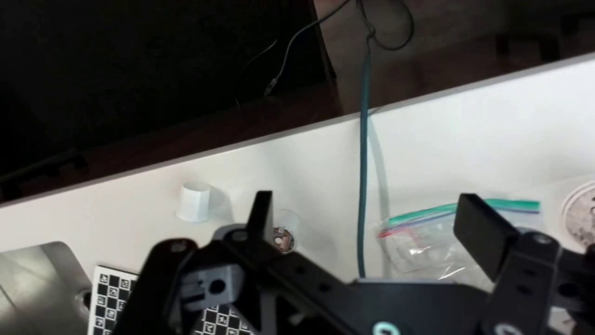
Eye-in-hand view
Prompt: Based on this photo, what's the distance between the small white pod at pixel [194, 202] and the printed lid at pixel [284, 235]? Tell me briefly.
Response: 13.1 centimetres

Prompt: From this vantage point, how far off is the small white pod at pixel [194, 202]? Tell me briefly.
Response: Around 45.9 centimetres.

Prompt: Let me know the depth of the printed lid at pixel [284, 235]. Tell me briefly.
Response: It's 43.5 centimetres away.

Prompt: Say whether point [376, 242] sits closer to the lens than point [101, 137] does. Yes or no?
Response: yes

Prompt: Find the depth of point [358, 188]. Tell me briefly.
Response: Its depth is about 44.0 centimetres.

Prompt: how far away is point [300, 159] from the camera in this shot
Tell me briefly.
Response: 44.2 centimetres from the camera.

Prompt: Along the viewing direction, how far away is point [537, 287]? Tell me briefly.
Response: That's 8.5 centimetres.

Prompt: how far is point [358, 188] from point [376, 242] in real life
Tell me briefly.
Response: 8.5 centimetres or so.

